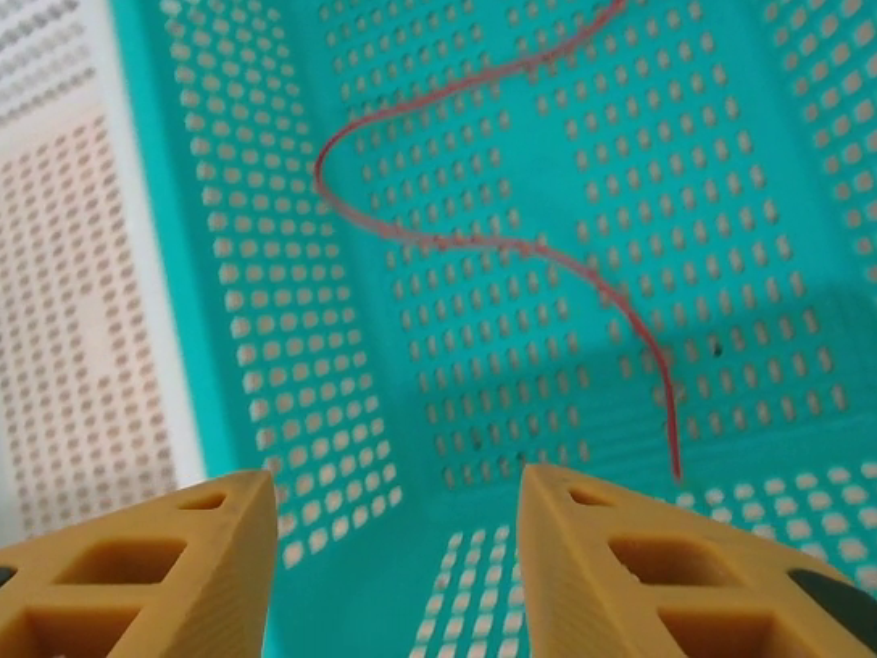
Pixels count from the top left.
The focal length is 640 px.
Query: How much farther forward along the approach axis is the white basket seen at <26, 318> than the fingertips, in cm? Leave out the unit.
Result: 26.2
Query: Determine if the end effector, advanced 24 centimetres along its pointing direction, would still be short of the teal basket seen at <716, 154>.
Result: no
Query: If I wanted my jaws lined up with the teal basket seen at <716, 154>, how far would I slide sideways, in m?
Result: right 0.130
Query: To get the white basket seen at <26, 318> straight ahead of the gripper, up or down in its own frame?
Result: down
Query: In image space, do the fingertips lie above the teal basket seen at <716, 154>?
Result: no
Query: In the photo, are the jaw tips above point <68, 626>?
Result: yes
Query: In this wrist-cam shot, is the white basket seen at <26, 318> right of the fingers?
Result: no
